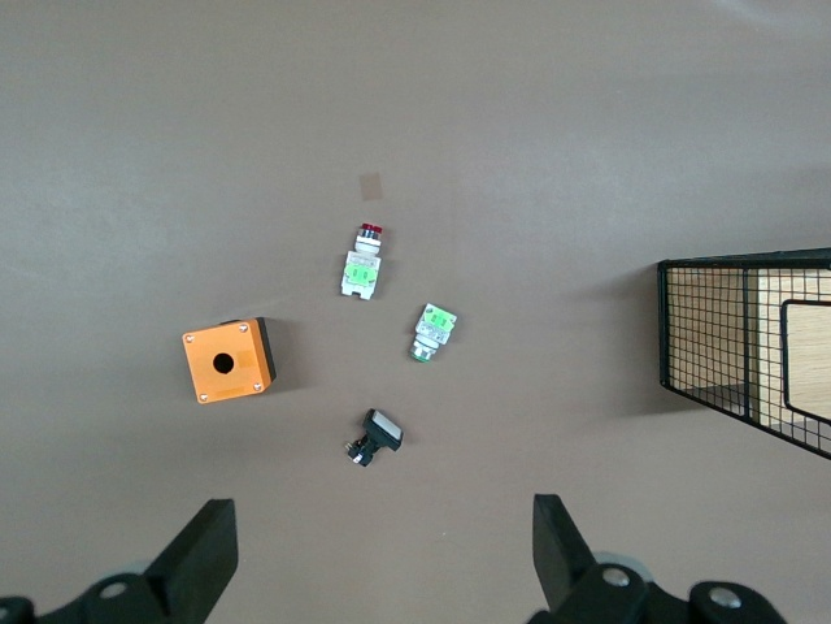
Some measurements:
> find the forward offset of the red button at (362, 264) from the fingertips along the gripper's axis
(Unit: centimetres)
about 40.8 centimetres
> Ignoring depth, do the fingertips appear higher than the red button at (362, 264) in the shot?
no
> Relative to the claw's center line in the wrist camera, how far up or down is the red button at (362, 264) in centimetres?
8.6 centimetres up
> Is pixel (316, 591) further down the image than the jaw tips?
yes
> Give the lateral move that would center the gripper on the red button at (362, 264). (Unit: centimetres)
5.4 centimetres to the left
